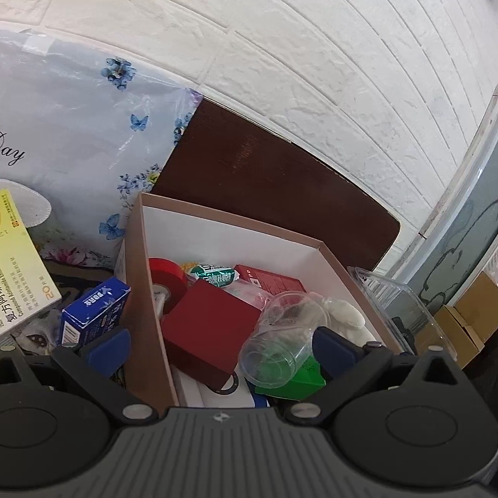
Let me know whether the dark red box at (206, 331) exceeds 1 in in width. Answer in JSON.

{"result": true}

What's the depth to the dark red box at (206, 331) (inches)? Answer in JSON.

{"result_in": 9.0}

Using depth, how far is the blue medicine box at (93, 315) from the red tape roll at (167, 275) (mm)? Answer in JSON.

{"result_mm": 137}

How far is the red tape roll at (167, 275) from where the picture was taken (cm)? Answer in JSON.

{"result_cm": 29.3}

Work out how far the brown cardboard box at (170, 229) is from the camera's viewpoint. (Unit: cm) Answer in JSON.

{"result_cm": 33.3}

